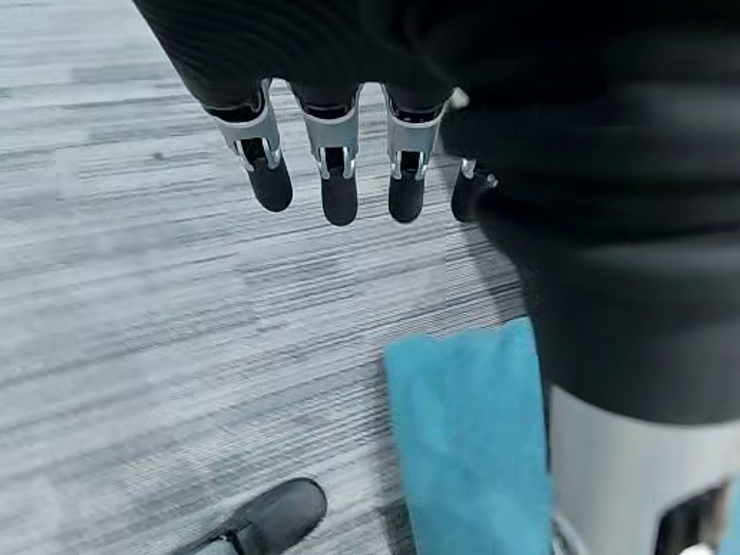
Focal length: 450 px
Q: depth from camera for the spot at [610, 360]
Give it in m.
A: 0.058 metres
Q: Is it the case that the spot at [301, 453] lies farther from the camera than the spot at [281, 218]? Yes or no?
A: No
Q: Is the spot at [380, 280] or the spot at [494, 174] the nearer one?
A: The spot at [494, 174]
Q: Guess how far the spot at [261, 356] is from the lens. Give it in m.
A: 0.595 metres
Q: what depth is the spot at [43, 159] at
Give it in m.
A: 0.662 metres
